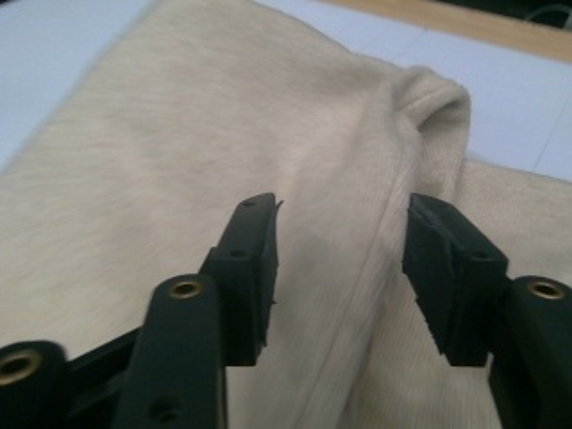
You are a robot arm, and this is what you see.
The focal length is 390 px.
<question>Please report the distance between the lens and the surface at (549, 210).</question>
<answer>From the viewpoint of this photo, the surface at (549, 210) is 6.2 inches away.</answer>
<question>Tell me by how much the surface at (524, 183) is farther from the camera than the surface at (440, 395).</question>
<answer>The depth of the surface at (524, 183) exceeds that of the surface at (440, 395) by 1.7 inches.</answer>
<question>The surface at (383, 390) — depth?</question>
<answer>The surface at (383, 390) lies at roughly 5.3 inches from the camera.</answer>
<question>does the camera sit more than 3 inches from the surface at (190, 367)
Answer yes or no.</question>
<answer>no</answer>
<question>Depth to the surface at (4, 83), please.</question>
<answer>The distance between the lens and the surface at (4, 83) is 12.4 inches.</answer>
